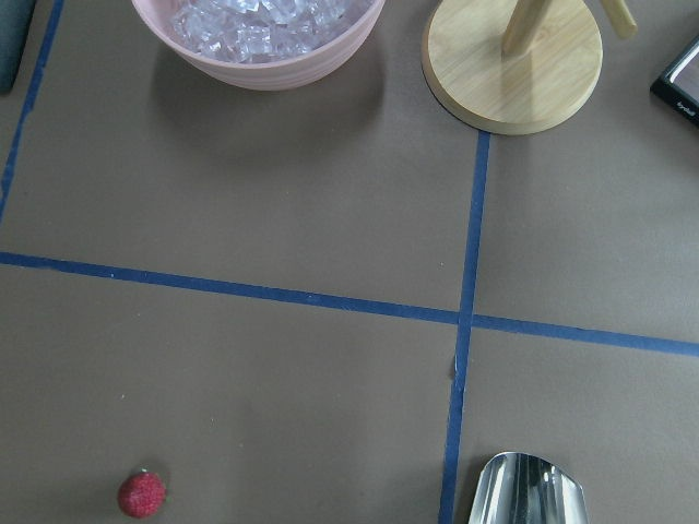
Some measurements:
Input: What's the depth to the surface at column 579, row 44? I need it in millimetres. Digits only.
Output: 426
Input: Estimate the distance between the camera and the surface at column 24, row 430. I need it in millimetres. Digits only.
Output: 395
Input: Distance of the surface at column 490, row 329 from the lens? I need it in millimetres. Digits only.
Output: 397
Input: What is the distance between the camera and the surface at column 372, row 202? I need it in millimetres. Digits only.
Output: 420
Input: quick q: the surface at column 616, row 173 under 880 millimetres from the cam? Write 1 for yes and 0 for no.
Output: 1
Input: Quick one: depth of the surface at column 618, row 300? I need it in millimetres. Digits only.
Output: 397
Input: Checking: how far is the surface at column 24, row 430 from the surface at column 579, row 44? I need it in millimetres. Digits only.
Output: 551
